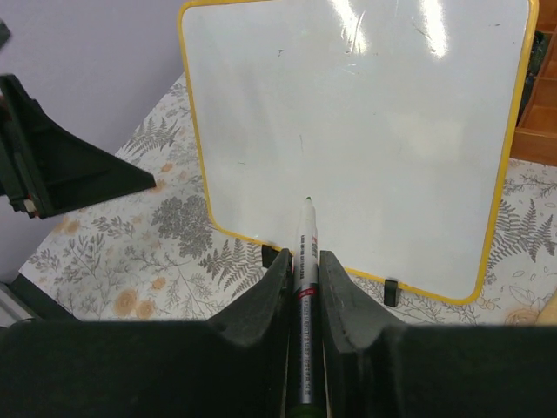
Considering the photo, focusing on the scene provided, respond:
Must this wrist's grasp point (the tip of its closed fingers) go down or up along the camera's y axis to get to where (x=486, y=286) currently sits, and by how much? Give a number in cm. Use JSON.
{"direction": "down", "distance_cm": 6.1}

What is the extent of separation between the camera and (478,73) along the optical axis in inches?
10.45

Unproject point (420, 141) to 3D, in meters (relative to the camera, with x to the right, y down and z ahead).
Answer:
(0.121, -0.057, 0.310)

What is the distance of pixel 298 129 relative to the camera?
380mm

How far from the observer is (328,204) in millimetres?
396

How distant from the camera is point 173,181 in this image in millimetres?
646

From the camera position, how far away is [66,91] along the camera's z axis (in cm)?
70.5

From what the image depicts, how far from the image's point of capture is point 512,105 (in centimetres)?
26.1

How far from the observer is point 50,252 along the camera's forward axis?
0.67 meters

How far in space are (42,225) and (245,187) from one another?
0.49m

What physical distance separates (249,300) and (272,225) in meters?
0.36

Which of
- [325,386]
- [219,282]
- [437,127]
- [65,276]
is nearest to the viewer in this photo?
[325,386]

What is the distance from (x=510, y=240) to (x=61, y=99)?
74.7cm

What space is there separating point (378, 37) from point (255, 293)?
0.888 ft

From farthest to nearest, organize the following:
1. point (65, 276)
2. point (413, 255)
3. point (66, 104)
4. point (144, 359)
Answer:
point (66, 104) > point (65, 276) > point (413, 255) > point (144, 359)

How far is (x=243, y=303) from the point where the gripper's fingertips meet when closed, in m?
0.06

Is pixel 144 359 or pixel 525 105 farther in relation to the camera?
pixel 525 105

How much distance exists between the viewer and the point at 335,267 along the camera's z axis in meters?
0.12

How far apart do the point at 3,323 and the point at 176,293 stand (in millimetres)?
313

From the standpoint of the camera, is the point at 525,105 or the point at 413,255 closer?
the point at 413,255

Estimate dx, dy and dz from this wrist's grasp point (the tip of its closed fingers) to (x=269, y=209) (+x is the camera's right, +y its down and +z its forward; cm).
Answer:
(-2.2, -1.9, 30.3)

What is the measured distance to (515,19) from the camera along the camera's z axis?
0.24m

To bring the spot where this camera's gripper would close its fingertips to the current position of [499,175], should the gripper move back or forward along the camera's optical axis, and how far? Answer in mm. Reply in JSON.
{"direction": "forward", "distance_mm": 134}

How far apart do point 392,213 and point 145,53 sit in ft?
2.20

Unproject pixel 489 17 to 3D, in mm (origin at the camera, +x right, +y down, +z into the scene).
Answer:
(146, -133, 249)

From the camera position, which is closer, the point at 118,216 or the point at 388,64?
the point at 388,64

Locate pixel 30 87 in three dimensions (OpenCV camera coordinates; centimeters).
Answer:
(-41.4, -20.3, 66.1)
